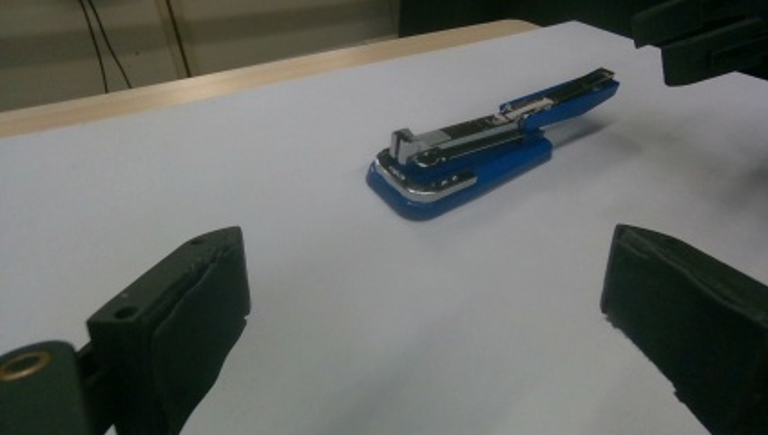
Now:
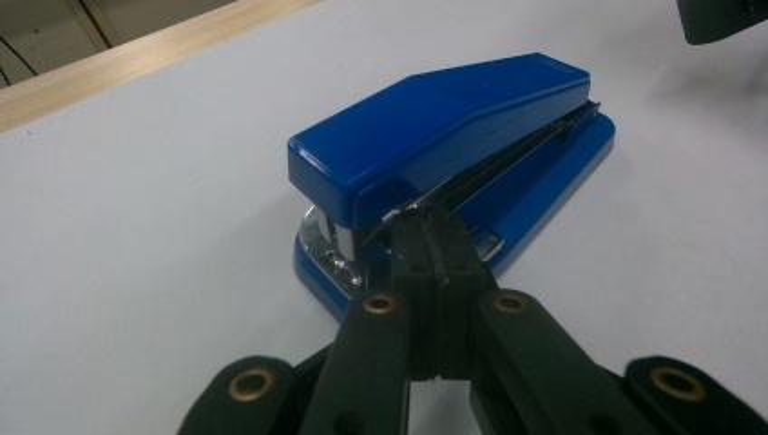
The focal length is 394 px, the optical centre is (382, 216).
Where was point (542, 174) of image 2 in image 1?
[504, 157]
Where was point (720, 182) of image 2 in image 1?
[605, 181]
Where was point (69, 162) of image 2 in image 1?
[236, 118]
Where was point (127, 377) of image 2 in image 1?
[279, 208]
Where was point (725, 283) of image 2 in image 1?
[589, 219]
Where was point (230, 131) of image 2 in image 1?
[330, 117]
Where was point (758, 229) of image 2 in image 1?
[615, 202]
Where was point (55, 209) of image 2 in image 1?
[231, 138]
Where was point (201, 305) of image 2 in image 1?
[315, 187]
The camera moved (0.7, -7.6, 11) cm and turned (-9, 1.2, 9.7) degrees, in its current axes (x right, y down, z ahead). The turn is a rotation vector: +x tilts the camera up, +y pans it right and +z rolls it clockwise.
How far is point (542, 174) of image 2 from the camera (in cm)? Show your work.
Same point in image 1: (504, 157)
Lens distortion: small
Without the rotation = (504, 157) rotated by (9, -1.2, -9.7) degrees = (482, 72)
Shift in y = 72 - 174 = -102 px
Pixels from centre = 72 - 216 = -144 px
Depth = (focal length * move down - pixels from centre * move ahead) / shift = (394 * (-7.6) - (-144) * 11) / (-102) = (-2994.4 - (-1584)) / (-102) = -1410.4 / (-102) = 13.8 cm
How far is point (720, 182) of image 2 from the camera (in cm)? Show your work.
Same point in image 1: (605, 181)
Lens distortion: small
Without the rotation = (605, 181) rotated by (9, -1.2, -9.7) degrees = (587, 80)
Shift in x = 587 - 720 = -133 px
Pixels from centre = 587 - 382 = 205 px
Depth = (focal length * move right - pixels from centre * move ahead) / shift = (394 * 0.7 - 205 * 11) / (-133) = (275.8 - 2255) / (-133) = -1979.2 / (-133) = 14.9 cm
